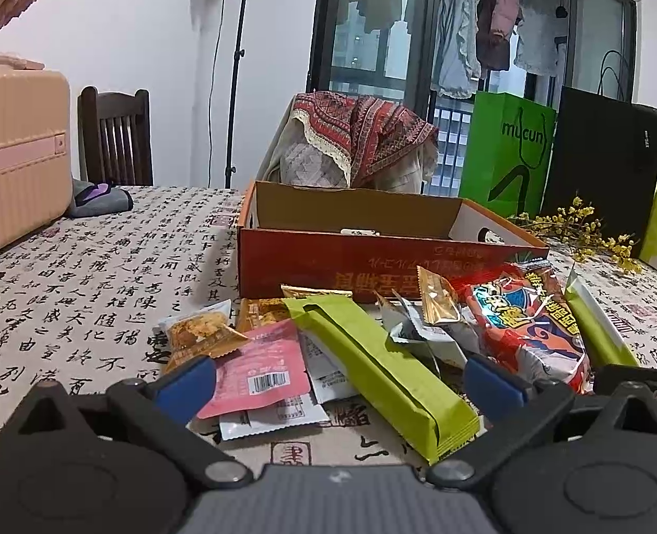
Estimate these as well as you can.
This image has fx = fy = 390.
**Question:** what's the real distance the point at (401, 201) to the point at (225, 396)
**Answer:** 0.427 meters or so.

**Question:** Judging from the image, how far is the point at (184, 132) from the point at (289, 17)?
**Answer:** Around 0.788 meters, point to point.

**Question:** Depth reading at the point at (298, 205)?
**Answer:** Estimated at 0.552 meters.

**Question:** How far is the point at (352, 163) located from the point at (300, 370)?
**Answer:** Somewhere around 1.099 meters.

